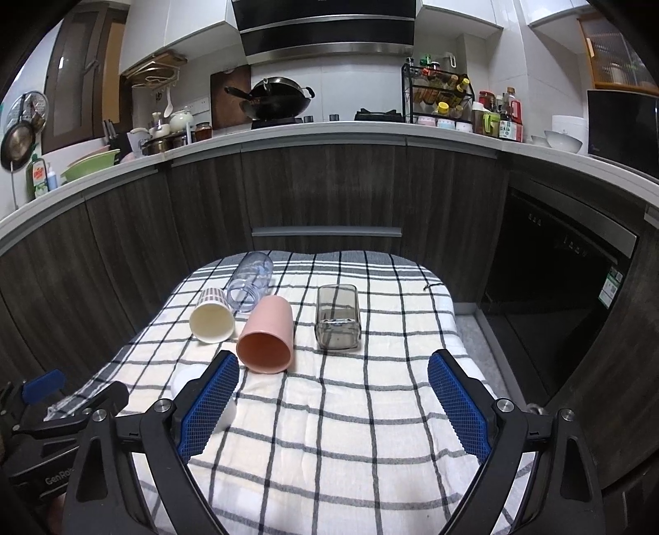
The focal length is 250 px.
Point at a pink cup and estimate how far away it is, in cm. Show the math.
Location: (264, 348)
Opposite edges: (240, 334), (293, 334)
Apparent size = 293 - 240 = 53 px
True size ≈ 6.8 cm
Distance = focal length * true size / apparent size = 250 * 6.8 / 53 = 32.1 cm
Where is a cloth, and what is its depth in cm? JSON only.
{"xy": [346, 441], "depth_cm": 23.9}
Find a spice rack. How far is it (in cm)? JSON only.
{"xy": [417, 103], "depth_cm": 102.9}
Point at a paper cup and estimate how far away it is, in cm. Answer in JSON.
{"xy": [211, 318], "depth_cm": 36.3}
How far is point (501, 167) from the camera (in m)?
0.729
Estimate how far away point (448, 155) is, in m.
0.749
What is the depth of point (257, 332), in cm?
29.4
